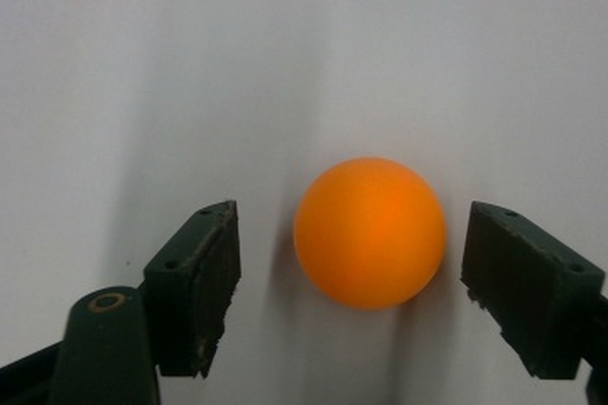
> Determine whether the ball is narrower than 2 inches. (yes/no)
Yes
